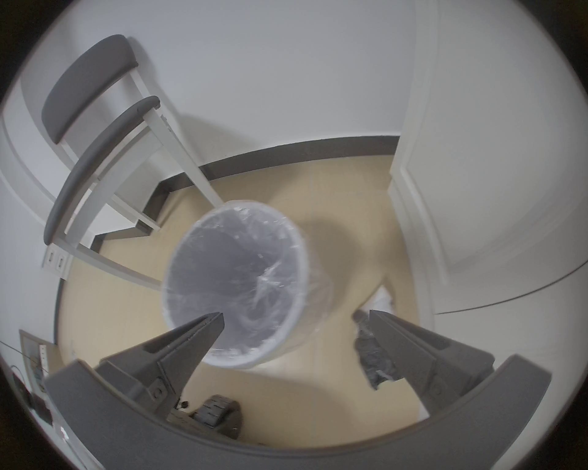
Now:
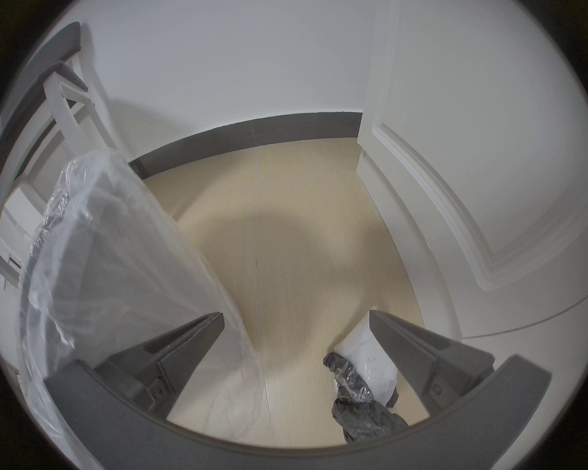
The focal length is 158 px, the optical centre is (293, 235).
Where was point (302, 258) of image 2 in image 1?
[344, 253]
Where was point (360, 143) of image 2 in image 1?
[391, 173]
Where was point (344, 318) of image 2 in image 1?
[367, 292]
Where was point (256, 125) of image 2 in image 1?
[310, 145]
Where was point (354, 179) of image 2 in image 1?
[385, 197]
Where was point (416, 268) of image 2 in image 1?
[416, 268]
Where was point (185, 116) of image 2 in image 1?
[252, 134]
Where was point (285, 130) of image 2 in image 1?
[333, 149]
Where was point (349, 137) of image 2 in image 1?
[385, 154]
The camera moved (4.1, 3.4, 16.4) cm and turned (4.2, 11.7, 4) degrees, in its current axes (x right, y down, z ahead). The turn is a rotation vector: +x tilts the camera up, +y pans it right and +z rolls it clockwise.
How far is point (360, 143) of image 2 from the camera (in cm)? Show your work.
Match in image 1: (391, 173)
Lens distortion: too large to triangulate
Depth by eye ≈ 30.3 cm
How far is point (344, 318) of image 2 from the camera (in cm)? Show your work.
Match in image 1: (367, 292)
Lens distortion: too large to triangulate
Depth by eye ≈ 21.8 cm
